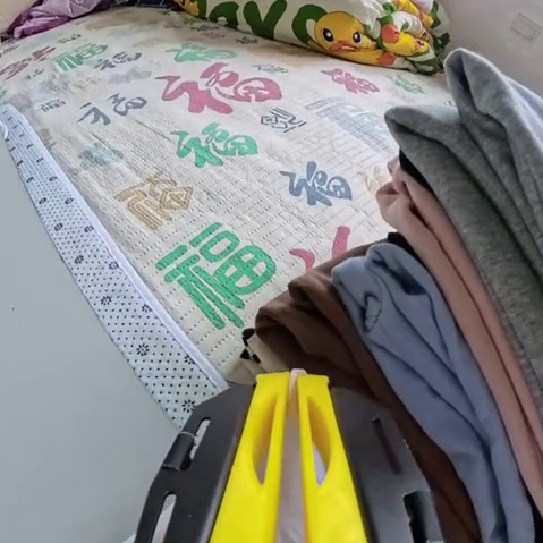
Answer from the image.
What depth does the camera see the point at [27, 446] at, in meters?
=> Around 0.188 meters.
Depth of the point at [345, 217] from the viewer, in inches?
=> Around 15.1 inches.
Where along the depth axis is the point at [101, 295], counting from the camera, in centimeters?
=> That's 27.9 centimeters.
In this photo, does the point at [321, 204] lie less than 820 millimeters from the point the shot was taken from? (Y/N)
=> Y.
